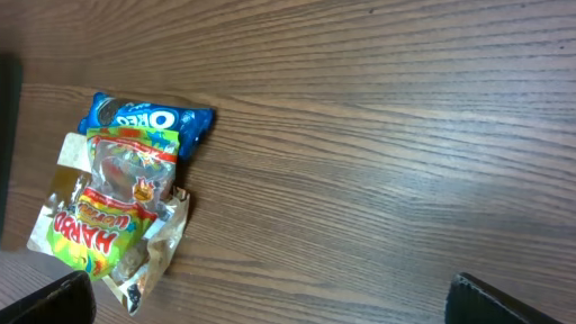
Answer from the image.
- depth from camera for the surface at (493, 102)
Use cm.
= 28.6
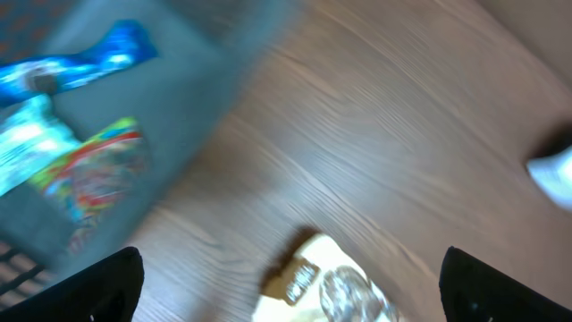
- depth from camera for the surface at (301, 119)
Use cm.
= 43.5
